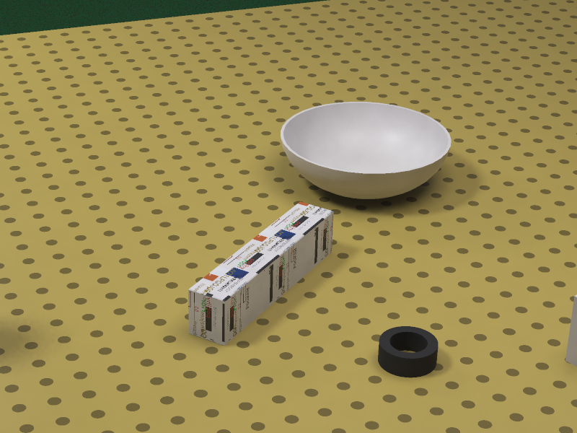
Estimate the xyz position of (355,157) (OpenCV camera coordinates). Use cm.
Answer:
(7.2, -6.4, 153.9)

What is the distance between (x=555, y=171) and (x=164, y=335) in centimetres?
52.3

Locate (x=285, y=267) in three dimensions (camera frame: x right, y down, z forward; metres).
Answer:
(-0.003, 0.046, 1.281)

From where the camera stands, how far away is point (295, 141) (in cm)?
151.1

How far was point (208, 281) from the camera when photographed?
122.1 cm

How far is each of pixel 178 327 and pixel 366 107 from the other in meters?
0.42

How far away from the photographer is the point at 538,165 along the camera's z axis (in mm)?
1546

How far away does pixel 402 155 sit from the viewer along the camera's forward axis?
1531 mm

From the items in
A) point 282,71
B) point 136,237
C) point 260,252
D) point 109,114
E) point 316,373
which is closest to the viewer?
point 316,373

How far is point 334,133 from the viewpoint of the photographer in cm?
154.8

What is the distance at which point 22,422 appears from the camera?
3.650ft

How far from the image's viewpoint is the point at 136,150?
155.3 centimetres

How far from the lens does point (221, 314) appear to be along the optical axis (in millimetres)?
1202

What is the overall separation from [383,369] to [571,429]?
0.16m

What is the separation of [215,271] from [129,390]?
0.459 feet

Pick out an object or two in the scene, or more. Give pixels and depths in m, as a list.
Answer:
- bowl [365,148]: 1.547 m

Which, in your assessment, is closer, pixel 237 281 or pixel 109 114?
pixel 237 281

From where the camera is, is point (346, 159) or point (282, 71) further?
point (282, 71)
